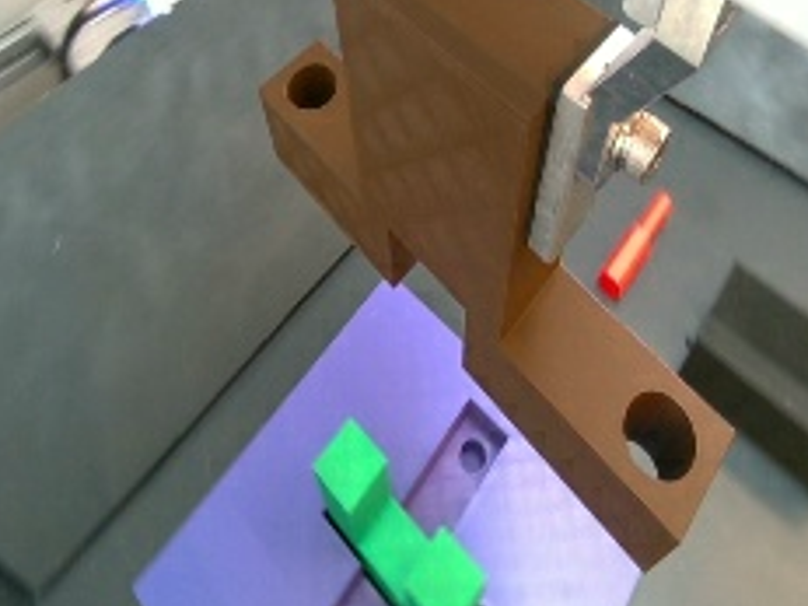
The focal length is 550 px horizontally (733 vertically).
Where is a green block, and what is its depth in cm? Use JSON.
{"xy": [351, 474], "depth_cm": 30.3}
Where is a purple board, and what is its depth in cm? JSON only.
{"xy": [257, 576], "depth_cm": 32.9}
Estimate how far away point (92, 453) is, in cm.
38.8
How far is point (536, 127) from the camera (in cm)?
11.7
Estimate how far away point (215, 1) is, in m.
0.43
